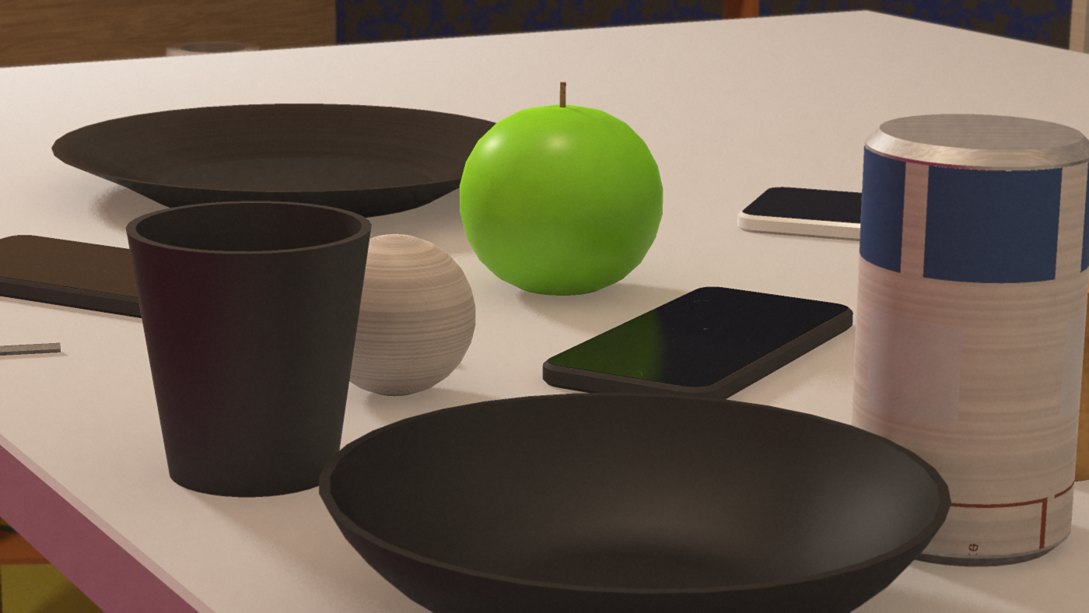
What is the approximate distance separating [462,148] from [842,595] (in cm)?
67.9

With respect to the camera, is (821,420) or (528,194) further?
(528,194)

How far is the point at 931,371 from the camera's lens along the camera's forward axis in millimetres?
698

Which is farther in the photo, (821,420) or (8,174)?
(8,174)

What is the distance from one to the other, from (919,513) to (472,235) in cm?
37.1

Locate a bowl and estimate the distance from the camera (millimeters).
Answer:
[632,506], 728 millimeters

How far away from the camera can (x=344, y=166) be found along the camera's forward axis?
1258 millimetres

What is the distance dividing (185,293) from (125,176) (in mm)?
471

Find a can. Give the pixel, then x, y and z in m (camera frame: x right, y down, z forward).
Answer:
[977, 320], at (0.121, 0.004, 0.691)

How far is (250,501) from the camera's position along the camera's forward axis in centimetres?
76.1

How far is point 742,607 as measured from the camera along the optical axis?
0.592 meters

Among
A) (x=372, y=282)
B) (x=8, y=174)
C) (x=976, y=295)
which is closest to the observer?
(x=976, y=295)

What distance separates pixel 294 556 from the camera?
0.714 meters

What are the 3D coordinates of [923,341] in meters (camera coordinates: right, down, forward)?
(0.107, 0.010, 0.698)

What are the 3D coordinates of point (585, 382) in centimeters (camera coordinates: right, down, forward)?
(1.4, 2.7, 87.9)

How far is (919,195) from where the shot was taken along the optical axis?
0.690 m

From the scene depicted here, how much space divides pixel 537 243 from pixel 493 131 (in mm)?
54

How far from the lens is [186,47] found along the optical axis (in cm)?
289.3

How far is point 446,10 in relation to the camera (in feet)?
17.744
